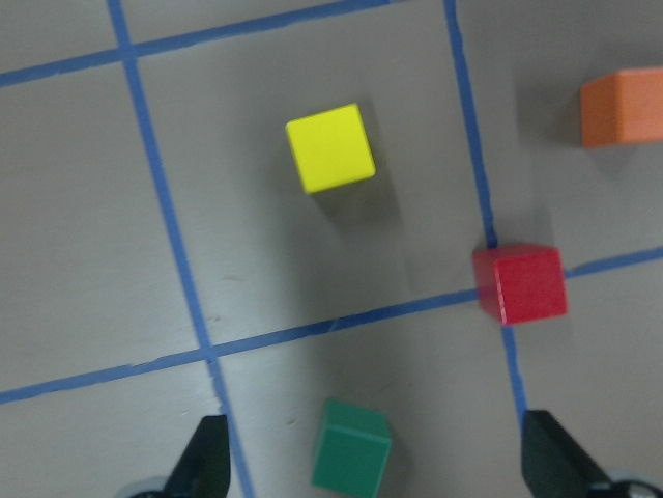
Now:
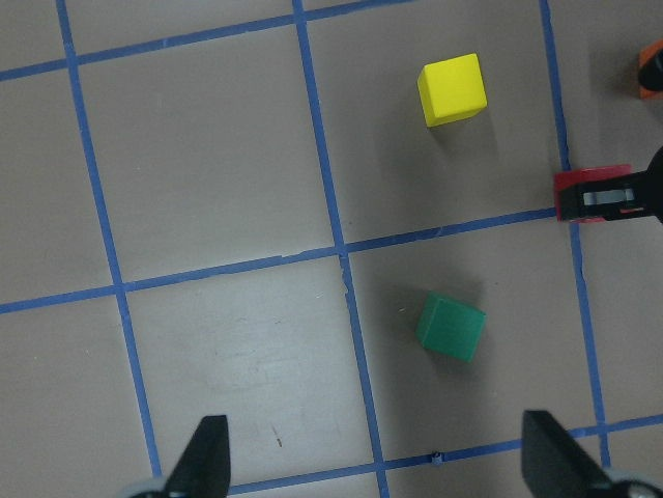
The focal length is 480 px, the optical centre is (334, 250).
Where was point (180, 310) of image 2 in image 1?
[8, 438]
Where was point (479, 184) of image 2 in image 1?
[380, 263]
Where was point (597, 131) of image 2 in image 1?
[528, 190]
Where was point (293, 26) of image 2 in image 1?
[120, 65]
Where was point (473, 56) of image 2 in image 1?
[352, 109]
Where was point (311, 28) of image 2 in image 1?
[143, 67]
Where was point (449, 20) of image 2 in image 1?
[330, 52]
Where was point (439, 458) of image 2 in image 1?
out of view
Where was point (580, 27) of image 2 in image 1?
[502, 56]
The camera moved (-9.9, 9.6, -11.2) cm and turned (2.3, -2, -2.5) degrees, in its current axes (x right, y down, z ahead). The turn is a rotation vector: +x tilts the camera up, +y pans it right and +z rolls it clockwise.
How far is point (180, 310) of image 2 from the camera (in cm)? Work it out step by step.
In image 1: (8, 438)
Lens distortion: small
Without the rotation = (8, 438) rotated by (-2.3, 2, 2.5) degrees = (19, 442)
Parallax in x = 19 - 180 = -161 px
Pixels from centre = 19 - 334 = -315 px
Depth = (focal length * move right - pixels from centre * move ahead) / parallax = (480 * (-9.9) - (-315) * (-11.2)) / (-161) = (-4752 - 3528) / (-161) = -8280 / (-161) = 51.4 cm
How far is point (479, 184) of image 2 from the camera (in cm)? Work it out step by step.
In image 1: (380, 263)
Lens distortion: small
Without the rotation = (380, 263) rotated by (-2.3, 2, 2.5) degrees = (396, 285)
Parallax in y = 285 - 184 = 101 px
Pixels from centre = 285 - 250 = 35 px
Depth = (focal length * move down - pixels from centre * move ahead) / parallax = (480 * 9.6 - 35 * (-11.2)) / 101 = (4608 - (-392)) / 101 = 5000 / 101 = 49.5 cm
